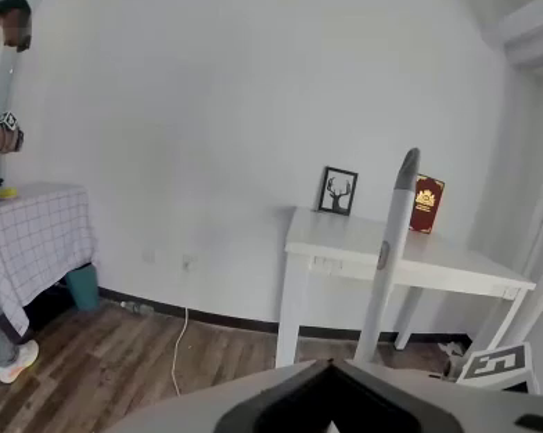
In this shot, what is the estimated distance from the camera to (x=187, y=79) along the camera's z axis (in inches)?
36.80

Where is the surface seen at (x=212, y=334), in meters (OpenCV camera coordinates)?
(-0.353, 0.634, 1.063)

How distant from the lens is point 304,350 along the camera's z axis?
38.05 inches

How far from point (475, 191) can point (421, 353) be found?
1040 mm

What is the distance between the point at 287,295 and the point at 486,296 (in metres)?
1.415

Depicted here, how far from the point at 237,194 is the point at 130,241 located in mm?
689

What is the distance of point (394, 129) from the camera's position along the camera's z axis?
0.833 m

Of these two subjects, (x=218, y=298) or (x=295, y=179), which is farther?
(x=218, y=298)

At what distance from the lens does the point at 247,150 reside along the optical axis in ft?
3.123

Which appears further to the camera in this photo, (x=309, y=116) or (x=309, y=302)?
(x=309, y=302)

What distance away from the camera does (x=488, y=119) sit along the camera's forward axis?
718mm

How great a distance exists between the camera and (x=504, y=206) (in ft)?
2.504

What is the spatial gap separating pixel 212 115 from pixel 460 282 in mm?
1121

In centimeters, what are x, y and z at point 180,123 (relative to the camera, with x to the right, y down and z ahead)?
(-43.3, -43.7, 97.5)

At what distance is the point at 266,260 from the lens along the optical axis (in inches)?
40.33

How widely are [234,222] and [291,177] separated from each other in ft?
1.100

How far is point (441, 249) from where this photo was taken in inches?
21.07

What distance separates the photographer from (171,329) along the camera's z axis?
3.466 feet

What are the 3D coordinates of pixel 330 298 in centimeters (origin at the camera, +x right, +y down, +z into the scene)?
(29.8, 42.7, 100.3)

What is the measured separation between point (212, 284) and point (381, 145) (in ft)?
3.560
